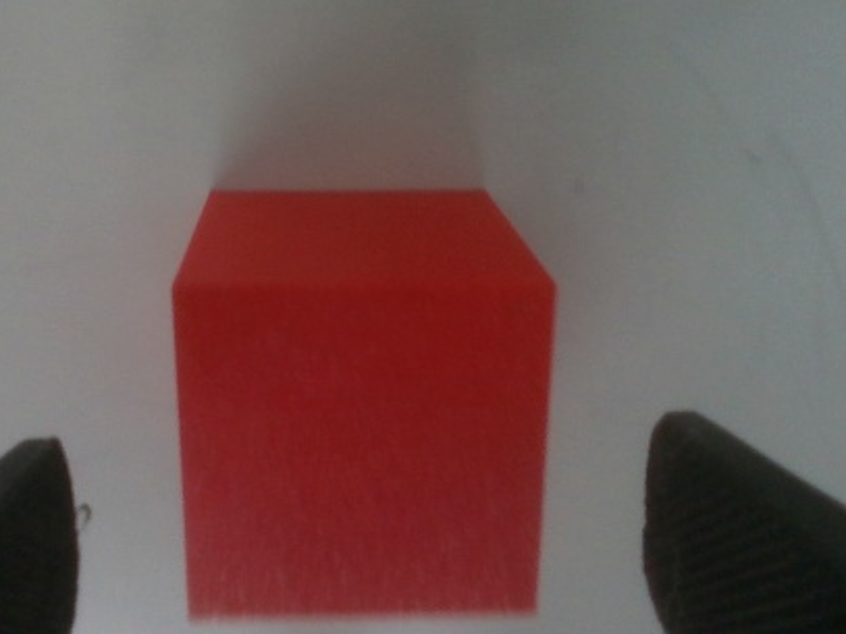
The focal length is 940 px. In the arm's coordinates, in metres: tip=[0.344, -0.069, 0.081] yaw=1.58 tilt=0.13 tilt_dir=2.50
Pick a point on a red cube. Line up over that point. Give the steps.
Red cube: at (362, 395)
Where the gripper would land: (365, 495)
Offset right in the picture: about 0.000 m
Offset up in the picture: about 0.014 m
Picture right, in the arm's axes = (cos(yaw), sin(yaw)) = (cos(1.58), sin(1.58)) = (-0.009, 1.000)
Picture up, in the arm's axes = (-sin(yaw), cos(yaw)) = (-1.000, -0.009)
Move = offset right * picture right + offset up * picture up = 0.000 * (-0.009, 1.000) + 0.014 * (-1.000, -0.009) = (-0.014, 0.000) m
Goal = tip + move = (0.344, -0.069) + (-0.014, 0.000) = (0.330, -0.069) m
Distance to move = sqrt((-0.014)^2 + 0.000^2) = 0.014 m
Lined up before the move (within 0.02 m)? 0.014 < 0.02, so yes
